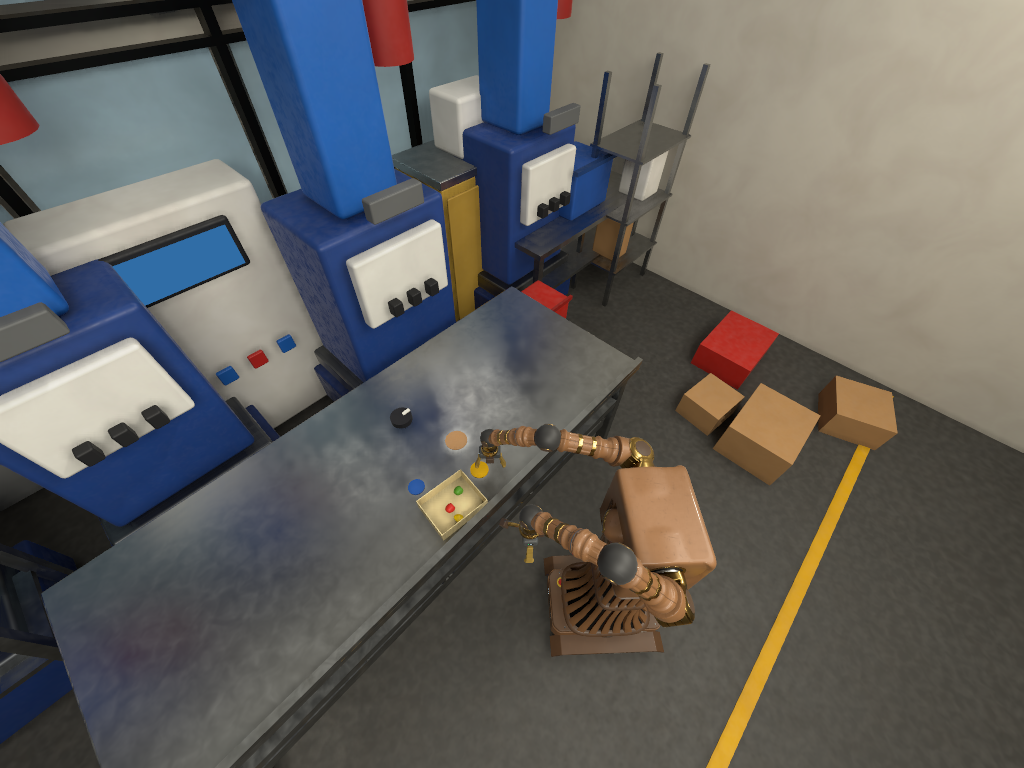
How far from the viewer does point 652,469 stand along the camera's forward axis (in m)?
1.37

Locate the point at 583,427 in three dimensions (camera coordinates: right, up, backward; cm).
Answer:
(39.1, -23.8, -230.9)

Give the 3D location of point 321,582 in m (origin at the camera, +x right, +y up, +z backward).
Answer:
(-0.692, -0.721, -1.535)

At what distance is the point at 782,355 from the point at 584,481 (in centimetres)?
211.1

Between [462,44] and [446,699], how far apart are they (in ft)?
13.18

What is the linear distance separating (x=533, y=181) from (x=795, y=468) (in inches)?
100.78

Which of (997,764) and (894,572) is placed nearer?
(997,764)

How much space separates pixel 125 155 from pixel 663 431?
340.4cm

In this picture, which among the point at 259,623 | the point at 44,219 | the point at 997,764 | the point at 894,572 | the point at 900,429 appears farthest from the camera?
the point at 900,429

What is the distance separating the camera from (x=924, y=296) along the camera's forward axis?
111.46 inches

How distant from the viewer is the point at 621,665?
2.11 metres

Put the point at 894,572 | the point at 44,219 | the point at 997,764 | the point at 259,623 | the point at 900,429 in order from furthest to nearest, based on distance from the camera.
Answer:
the point at 900,429 > the point at 894,572 > the point at 997,764 > the point at 44,219 > the point at 259,623

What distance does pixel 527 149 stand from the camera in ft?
8.51

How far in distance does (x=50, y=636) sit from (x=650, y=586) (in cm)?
250.2

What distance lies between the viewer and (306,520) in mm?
1679

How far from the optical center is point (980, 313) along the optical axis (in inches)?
105.72

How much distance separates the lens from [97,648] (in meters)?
1.39

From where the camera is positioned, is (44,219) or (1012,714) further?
(1012,714)

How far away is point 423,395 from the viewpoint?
208.7cm

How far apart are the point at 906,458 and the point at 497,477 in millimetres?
2973

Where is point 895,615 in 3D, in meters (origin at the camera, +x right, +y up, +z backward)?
(2.066, -1.247, -2.275)

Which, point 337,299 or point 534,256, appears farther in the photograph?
point 534,256

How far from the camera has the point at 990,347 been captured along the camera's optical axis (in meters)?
2.75
